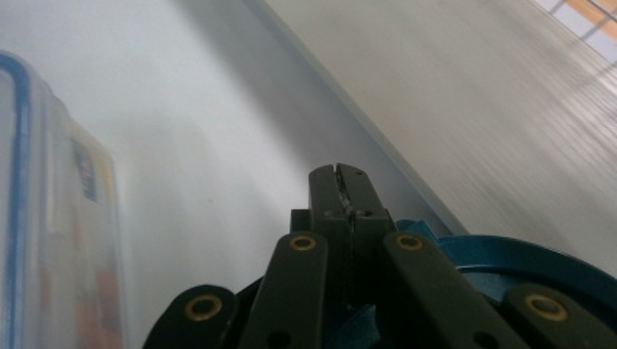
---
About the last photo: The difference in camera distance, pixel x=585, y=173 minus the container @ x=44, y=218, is 0.076 metres.
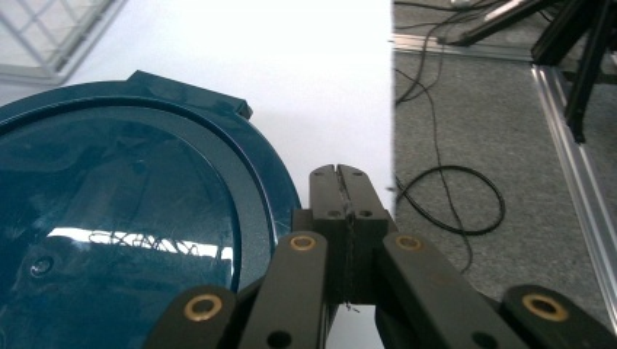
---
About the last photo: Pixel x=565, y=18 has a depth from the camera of 1.035 metres.
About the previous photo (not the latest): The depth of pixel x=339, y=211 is 0.084 metres.
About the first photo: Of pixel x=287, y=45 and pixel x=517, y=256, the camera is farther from pixel x=287, y=45.
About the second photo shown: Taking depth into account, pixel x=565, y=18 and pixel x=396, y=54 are 0.540 metres apart.
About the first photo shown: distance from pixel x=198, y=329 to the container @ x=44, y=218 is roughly 0.081 metres
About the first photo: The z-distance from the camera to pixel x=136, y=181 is 0.166 metres.
